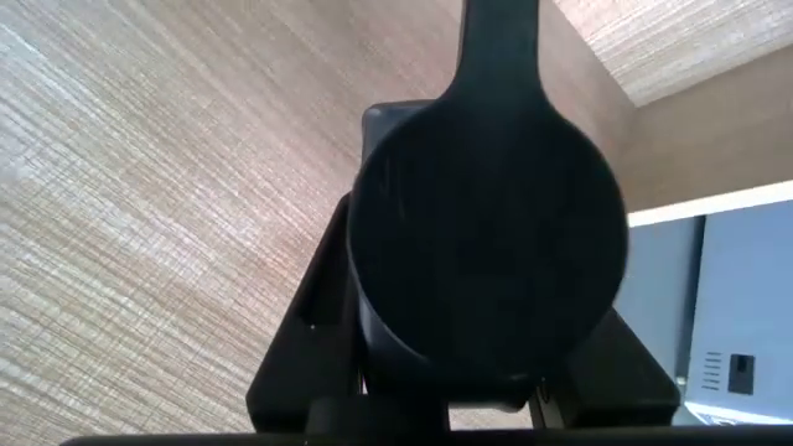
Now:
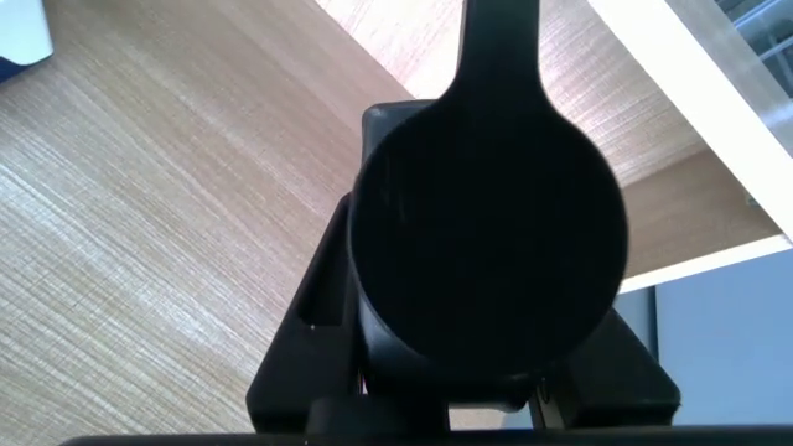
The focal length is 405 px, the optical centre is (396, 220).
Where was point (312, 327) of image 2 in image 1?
on the gripper
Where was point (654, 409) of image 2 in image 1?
on the gripper
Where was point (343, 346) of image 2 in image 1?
on the gripper
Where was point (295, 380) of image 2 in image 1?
on the gripper
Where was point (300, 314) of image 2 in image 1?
on the gripper
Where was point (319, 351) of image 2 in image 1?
on the gripper
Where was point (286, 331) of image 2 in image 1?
on the gripper
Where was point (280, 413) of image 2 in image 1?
on the gripper
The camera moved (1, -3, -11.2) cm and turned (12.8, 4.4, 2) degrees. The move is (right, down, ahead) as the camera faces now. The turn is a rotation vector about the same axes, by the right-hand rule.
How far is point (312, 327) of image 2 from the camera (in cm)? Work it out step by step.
Same point in image 1: it moves with the camera, so can't triangulate
Depth by eye: about 8.2 cm
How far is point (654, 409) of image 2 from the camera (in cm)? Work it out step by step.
Same point in image 1: it moves with the camera, so can't triangulate
Depth by eye: about 6.7 cm
